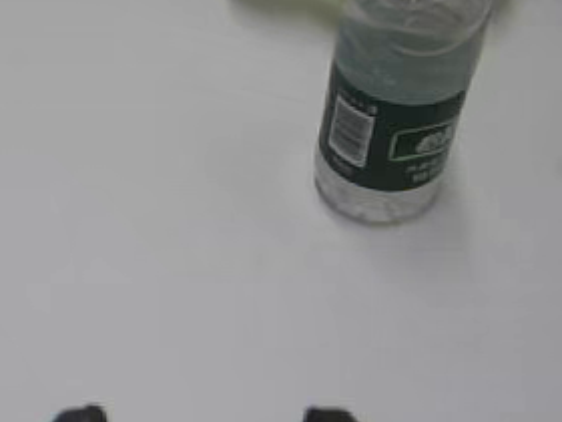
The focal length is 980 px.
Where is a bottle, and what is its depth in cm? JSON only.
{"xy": [416, 9], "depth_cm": 37.3}
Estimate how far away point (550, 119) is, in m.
0.503
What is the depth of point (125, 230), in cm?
45.3
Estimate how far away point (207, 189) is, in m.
0.470
